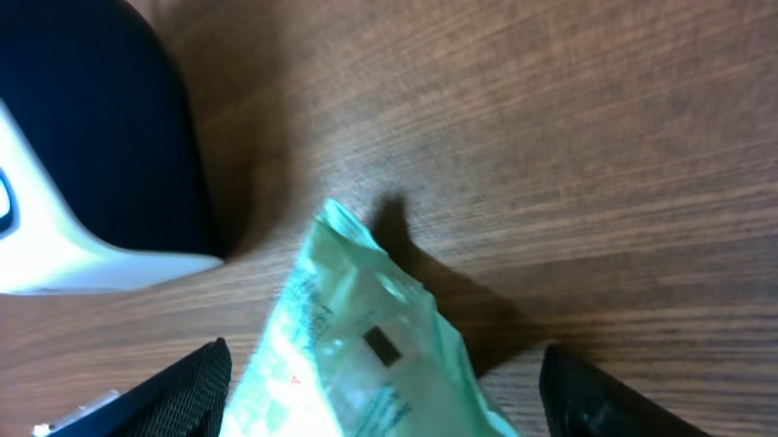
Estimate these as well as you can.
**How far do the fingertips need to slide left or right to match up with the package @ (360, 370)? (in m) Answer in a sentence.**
Measured left/right from the fingertips, the package @ (360, 370) sits 0.005 m to the left.

